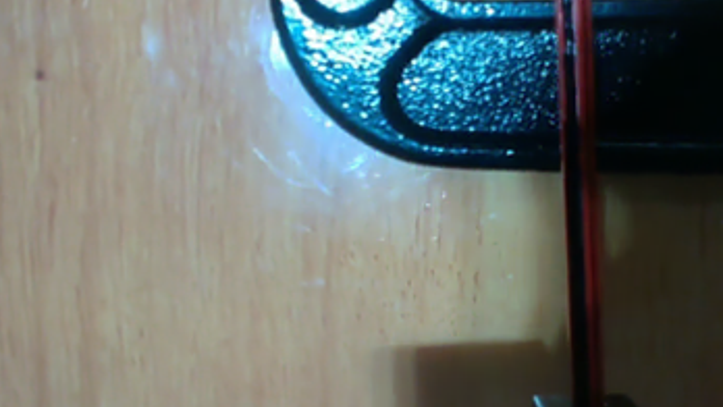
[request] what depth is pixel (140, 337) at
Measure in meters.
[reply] 0.28
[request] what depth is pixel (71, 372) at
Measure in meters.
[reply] 0.28
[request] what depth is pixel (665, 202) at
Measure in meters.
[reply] 0.26
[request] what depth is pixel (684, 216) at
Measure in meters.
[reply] 0.26
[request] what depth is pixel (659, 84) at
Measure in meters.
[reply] 0.24
